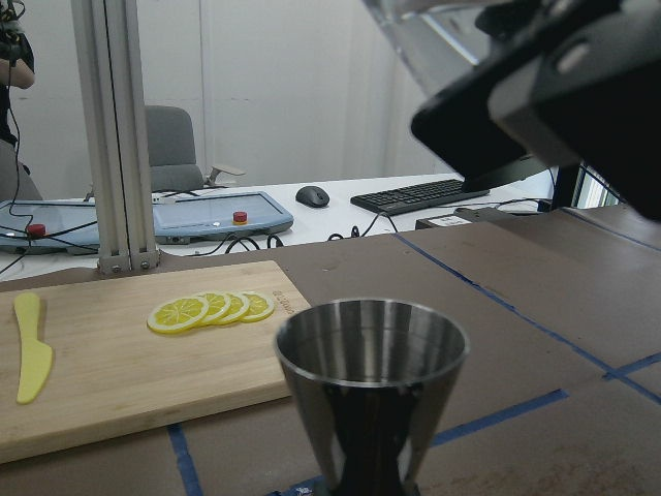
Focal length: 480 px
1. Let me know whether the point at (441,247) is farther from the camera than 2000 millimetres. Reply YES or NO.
NO
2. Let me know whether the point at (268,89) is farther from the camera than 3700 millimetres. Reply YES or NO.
NO
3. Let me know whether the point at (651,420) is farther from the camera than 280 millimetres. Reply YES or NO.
YES
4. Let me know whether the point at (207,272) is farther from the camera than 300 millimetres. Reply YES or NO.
YES
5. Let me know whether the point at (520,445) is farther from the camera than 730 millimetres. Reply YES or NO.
NO
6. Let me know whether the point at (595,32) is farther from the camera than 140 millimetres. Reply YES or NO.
NO
